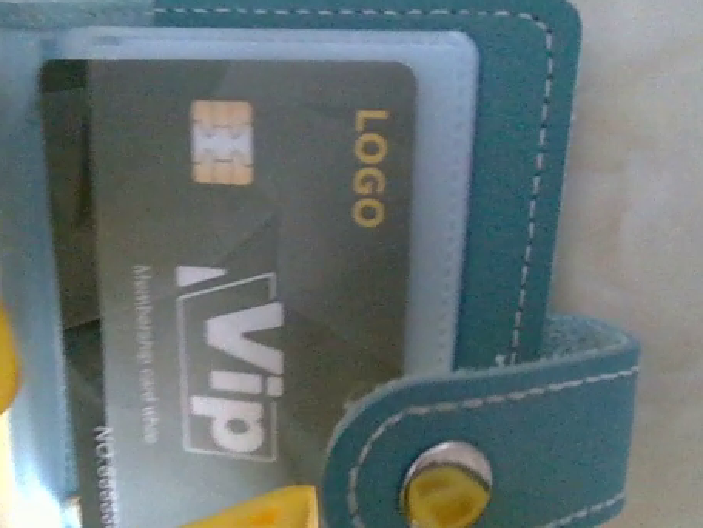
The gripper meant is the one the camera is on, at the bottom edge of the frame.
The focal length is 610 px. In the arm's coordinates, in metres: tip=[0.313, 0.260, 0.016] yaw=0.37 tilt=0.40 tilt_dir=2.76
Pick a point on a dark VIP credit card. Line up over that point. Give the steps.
Dark VIP credit card: at (253, 181)
Going straight down, the gripper lands at: (376, 496)
Gap right in the picture: about -0.014 m
Gap up in the picture: about 0.050 m
Picture right, in the arm's axes = (cos(yaw), sin(yaw)) = (cos(0.37), sin(0.37)) = (0.932, 0.362)
Picture up, in the arm's axes = (-sin(yaw), cos(yaw)) = (-0.362, 0.932)
Move = gap right * picture right + gap up * picture up = -0.014 * (0.932, 0.362) + 0.050 * (-0.362, 0.932) = (-0.031, 0.042) m
New position = tip + move = (0.313, 0.260) + (-0.031, 0.042) = (0.282, 0.302) m
Distance to move = sqrt((-0.031)^2 + 0.042^2) = 0.052 m
Lined up before moving (within 0.02 m)? 0.052 >= 0.02, so no
